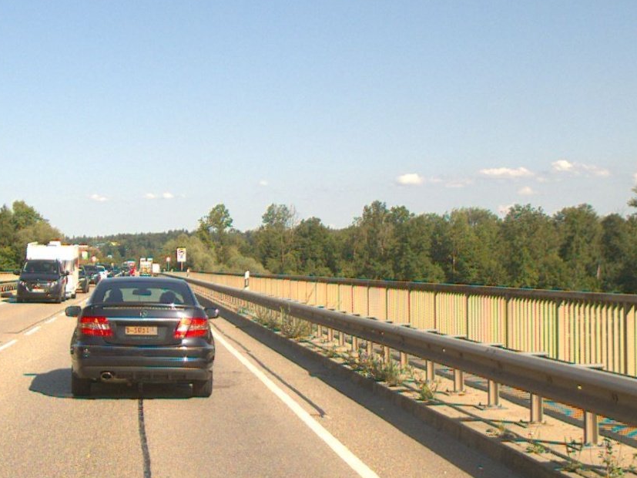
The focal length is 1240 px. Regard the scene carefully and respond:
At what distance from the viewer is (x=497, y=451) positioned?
10.3 metres

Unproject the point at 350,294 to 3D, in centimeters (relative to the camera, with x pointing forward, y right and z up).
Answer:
(2773, 71, -117)

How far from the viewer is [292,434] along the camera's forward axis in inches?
471

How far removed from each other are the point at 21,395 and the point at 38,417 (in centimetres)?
236

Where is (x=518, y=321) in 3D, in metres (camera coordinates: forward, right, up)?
(15.54, 2.41, -0.97)

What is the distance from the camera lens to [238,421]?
42.7 ft

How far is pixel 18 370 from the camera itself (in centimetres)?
1923

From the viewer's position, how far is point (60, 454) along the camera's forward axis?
411 inches

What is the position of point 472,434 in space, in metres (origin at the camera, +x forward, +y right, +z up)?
(11.03, 1.32, -1.62)

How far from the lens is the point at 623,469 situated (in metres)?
8.27

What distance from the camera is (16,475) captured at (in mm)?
9370

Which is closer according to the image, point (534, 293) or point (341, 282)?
point (534, 293)

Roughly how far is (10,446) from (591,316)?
602 cm

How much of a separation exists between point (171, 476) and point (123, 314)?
171 inches

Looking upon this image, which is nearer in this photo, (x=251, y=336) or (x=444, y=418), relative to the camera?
(x=444, y=418)

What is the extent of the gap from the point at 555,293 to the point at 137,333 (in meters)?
4.66

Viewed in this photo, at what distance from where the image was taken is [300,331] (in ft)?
82.2

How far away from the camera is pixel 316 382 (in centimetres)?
1760

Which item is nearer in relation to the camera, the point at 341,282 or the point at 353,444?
the point at 353,444

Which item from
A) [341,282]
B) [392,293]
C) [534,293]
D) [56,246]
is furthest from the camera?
[56,246]

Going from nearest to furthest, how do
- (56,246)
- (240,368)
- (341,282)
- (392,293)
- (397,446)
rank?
1. (397,446)
2. (240,368)
3. (392,293)
4. (341,282)
5. (56,246)

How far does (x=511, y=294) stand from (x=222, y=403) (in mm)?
3801

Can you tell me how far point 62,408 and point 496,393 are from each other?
4855 mm
